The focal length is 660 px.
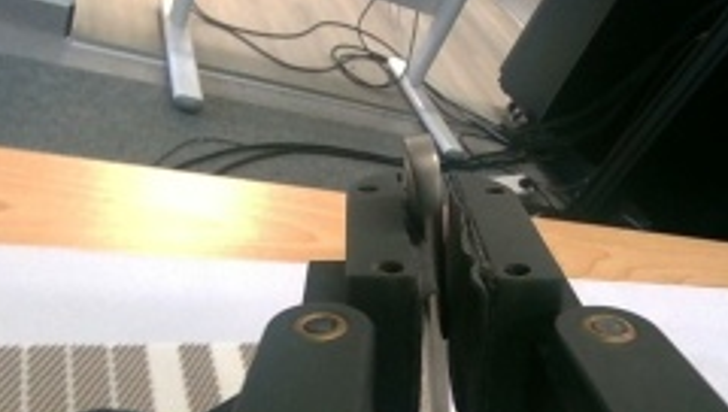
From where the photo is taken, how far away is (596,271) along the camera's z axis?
44.1cm

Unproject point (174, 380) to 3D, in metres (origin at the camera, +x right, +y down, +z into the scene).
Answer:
(-0.064, 0.059, 0.221)

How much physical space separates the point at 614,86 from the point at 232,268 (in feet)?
5.536

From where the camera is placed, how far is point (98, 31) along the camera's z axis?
1652mm

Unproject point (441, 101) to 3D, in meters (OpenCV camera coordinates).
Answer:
(0.259, -0.347, 2.210)

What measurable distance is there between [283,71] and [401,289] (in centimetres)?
187.8

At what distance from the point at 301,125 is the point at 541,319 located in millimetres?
1658

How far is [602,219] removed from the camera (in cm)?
170.9

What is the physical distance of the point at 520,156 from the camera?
6.854 ft

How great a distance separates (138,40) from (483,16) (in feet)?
6.459

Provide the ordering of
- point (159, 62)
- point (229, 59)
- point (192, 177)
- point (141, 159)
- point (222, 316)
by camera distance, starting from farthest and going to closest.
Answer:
point (229, 59) → point (159, 62) → point (141, 159) → point (192, 177) → point (222, 316)

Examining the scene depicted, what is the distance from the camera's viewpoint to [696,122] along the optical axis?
1500 millimetres

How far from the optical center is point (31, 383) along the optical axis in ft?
0.655

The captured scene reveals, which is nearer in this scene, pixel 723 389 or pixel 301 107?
pixel 723 389

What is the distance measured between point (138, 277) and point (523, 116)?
202.7 cm

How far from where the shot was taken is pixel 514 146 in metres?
2.108

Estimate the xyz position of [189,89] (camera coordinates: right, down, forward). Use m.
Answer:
(-0.405, -0.270, 1.554)

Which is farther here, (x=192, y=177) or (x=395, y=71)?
(x=395, y=71)

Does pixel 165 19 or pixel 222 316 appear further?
pixel 165 19

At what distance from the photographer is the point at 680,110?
149.7 cm

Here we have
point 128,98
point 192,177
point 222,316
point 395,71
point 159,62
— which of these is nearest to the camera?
point 222,316

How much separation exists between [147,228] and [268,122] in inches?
54.86

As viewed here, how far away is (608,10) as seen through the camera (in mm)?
1655
